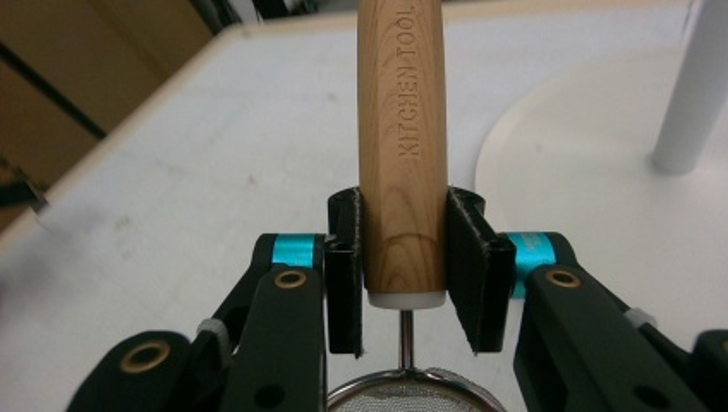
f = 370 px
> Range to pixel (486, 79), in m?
approximately 0.307 m
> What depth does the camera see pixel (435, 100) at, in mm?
approximately 98 mm
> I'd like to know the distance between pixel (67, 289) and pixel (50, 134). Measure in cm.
approximately 152.9 cm
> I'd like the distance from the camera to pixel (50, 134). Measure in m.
approximately 1.476 m
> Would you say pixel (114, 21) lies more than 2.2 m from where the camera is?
no
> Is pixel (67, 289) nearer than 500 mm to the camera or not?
yes
